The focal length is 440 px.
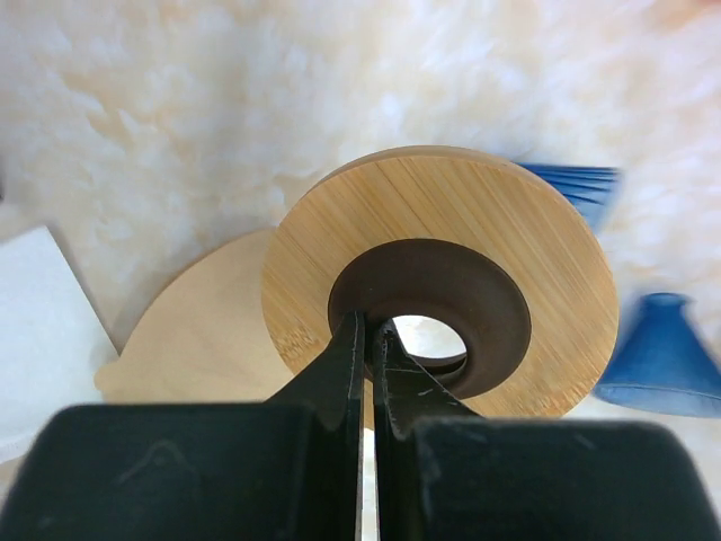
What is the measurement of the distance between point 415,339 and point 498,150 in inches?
5.67

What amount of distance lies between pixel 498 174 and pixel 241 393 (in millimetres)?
226

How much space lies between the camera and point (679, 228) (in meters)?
0.35

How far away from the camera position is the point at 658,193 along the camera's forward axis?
1.131 feet

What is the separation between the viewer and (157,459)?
0.105ft

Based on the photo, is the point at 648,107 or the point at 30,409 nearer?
the point at 30,409

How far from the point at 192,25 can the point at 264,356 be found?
20.1 cm

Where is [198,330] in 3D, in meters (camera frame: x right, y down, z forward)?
(-0.103, 0.037, 0.270)

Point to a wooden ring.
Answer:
[451, 236]

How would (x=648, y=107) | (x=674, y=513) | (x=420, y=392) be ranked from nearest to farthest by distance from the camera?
(x=674, y=513)
(x=420, y=392)
(x=648, y=107)

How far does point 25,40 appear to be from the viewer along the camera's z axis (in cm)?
22.9

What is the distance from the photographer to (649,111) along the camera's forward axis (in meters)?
0.33

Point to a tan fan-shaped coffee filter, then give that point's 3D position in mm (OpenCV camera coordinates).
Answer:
[190,339], at (-108, 42, 269)

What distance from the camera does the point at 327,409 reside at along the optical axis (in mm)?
74

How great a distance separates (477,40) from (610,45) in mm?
107

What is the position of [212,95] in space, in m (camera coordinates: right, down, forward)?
(-0.090, -0.103, 0.255)

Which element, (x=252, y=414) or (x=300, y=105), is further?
(x=300, y=105)

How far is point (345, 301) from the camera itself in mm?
139

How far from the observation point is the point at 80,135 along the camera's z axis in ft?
0.79
